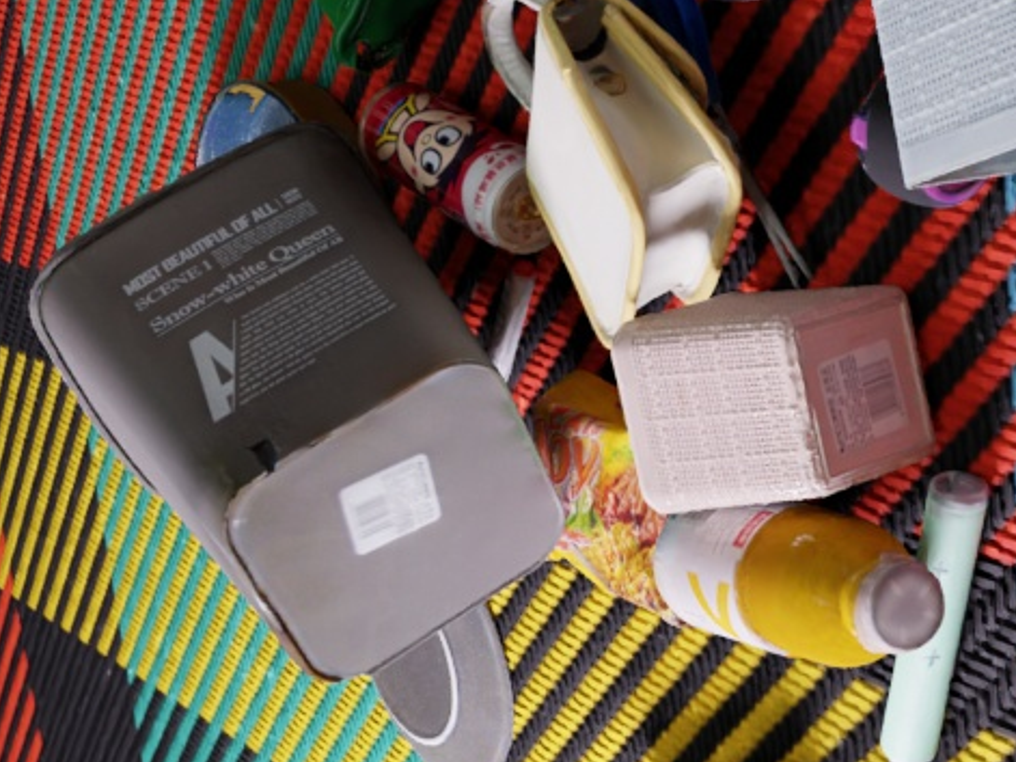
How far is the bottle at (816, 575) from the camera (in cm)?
87.9
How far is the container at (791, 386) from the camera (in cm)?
86.9
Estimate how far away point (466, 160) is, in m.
1.03
